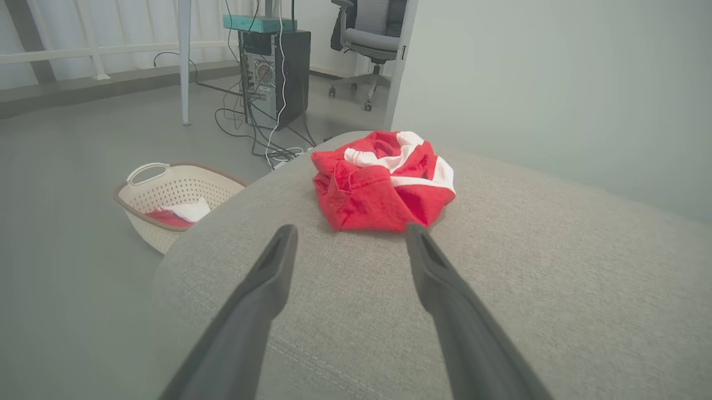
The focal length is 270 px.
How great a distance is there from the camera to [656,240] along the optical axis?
31.8 centimetres

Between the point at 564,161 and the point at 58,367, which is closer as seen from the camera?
the point at 58,367

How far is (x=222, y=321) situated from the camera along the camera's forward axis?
2.63 inches

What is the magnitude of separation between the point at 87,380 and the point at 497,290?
0.670 meters

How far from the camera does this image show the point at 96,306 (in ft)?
1.845

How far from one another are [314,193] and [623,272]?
1.109 feet

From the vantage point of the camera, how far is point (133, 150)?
1.124 metres

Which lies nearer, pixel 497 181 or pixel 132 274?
pixel 497 181

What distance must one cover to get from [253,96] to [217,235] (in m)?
1.328

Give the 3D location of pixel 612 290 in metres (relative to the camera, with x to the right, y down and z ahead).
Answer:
(0.238, 0.072, 0.245)

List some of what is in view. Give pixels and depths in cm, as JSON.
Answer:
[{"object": "garment", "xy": [384, 180], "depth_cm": 26.5}]

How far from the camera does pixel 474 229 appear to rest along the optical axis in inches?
11.71

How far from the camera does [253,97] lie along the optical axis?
1.388 metres

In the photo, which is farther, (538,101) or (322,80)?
(322,80)

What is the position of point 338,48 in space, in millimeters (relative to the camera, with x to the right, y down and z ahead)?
(-156, -1436, 2341)

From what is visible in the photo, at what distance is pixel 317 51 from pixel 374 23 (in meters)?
0.818

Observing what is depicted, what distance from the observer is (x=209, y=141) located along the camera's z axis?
1.293 m

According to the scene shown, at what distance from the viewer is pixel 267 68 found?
4.185 ft
